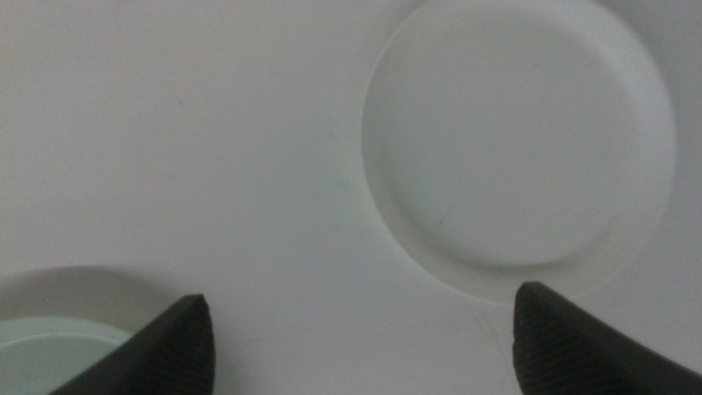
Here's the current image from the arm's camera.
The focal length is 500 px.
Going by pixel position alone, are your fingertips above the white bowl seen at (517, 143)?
no
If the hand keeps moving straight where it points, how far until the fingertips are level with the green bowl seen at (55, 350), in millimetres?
110 mm
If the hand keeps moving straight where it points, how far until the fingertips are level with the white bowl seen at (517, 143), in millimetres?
185 mm
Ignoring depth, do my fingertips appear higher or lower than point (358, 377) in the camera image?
higher
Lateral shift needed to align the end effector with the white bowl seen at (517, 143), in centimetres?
right by 9.4 cm
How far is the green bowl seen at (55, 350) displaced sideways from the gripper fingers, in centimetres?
left by 15.4 cm
